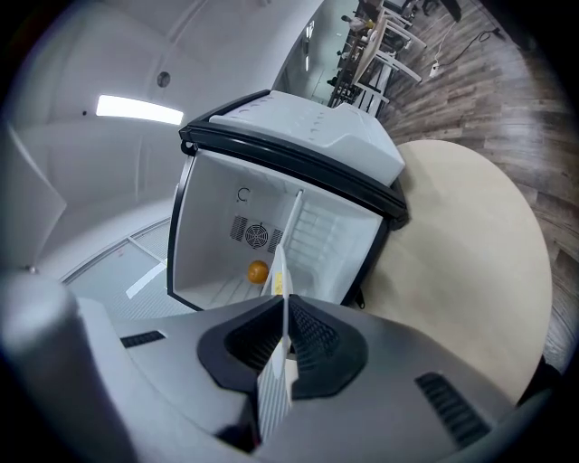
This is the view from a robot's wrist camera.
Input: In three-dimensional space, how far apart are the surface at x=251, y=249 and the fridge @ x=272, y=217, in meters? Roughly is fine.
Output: 0.14m
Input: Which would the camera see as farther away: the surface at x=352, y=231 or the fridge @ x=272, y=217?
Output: My answer is the fridge @ x=272, y=217.
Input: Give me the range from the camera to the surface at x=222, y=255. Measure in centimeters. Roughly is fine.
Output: It's about 49cm away.
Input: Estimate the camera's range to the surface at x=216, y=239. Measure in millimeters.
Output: That's 482mm.
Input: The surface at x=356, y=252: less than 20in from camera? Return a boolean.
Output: True
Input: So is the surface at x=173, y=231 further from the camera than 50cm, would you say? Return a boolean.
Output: False
